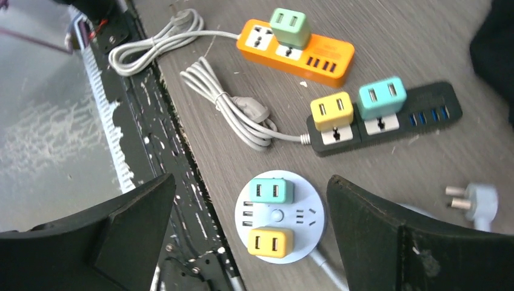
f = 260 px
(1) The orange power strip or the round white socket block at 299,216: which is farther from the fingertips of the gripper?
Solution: The orange power strip
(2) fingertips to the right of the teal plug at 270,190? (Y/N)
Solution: N
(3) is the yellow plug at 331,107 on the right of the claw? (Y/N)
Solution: Y
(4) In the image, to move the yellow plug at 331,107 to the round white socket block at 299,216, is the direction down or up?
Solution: Down
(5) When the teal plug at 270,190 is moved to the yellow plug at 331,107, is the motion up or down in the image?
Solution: Up
